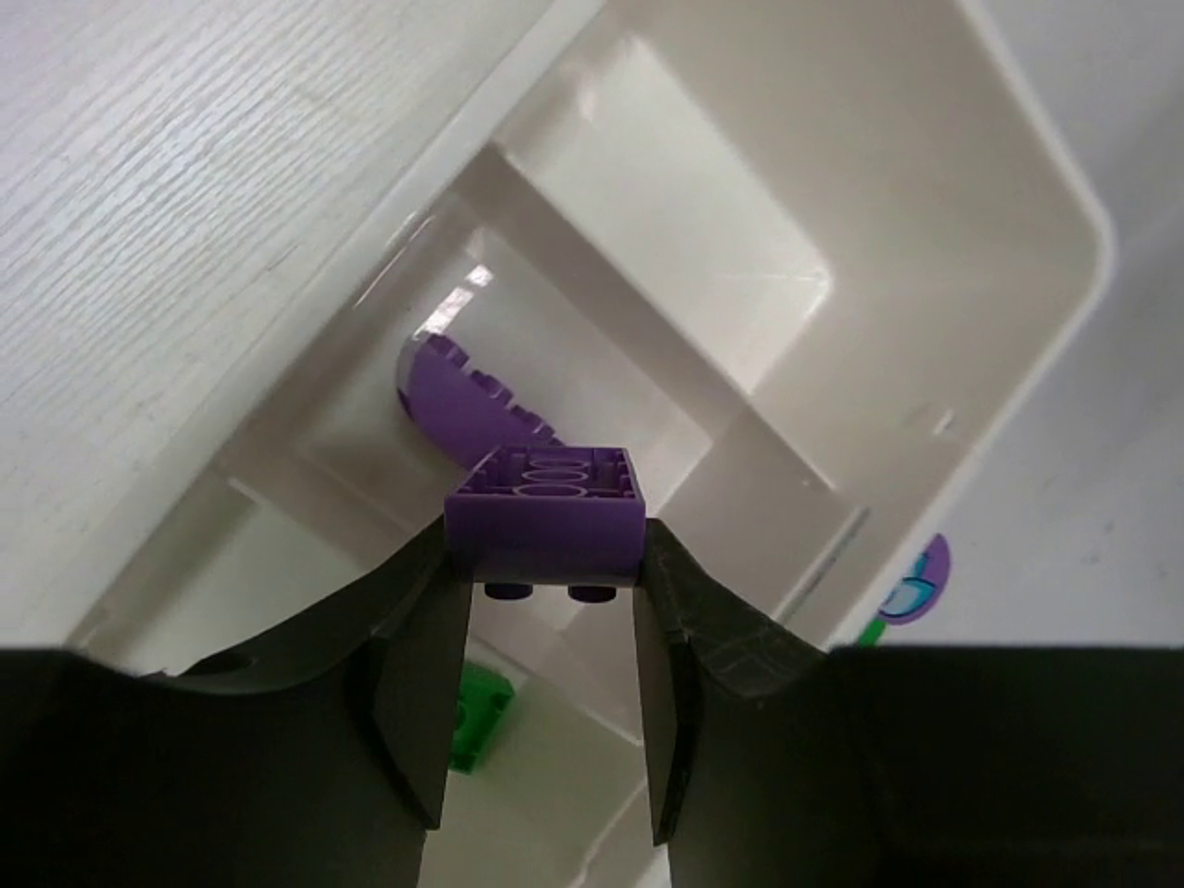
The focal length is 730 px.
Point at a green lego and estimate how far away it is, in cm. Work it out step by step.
Location: (478, 718)
Edges: (474, 769), (490, 668)
Size in the image = √((490 - 474)² + (769 - 668)²) = 102 px
True size ≈ 3.3 cm
Depth = focal length × true size / size in the image = 730 × 3.3 / 102 = 23.6 cm
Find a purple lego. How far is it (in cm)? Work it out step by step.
Location: (546, 500)
Edges: (444, 510), (643, 521)
Size in the image = √((643 - 444)² + (521 - 510)²) = 199 px
True size ≈ 3.2 cm
Depth = focal length × true size / size in the image = 730 × 3.2 / 199 = 11.7 cm
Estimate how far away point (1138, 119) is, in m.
0.296
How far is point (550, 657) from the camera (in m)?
0.245
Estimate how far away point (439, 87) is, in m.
0.204
